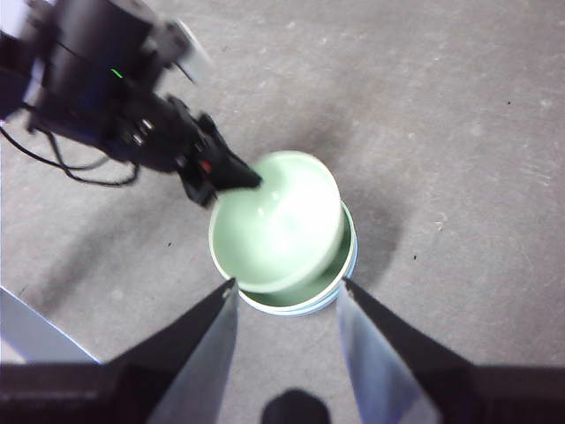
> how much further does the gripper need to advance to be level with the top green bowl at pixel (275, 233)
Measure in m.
0.23
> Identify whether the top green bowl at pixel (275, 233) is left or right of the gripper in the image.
left
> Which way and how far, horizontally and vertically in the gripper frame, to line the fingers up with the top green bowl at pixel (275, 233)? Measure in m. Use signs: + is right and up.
[-0.01, -0.09]
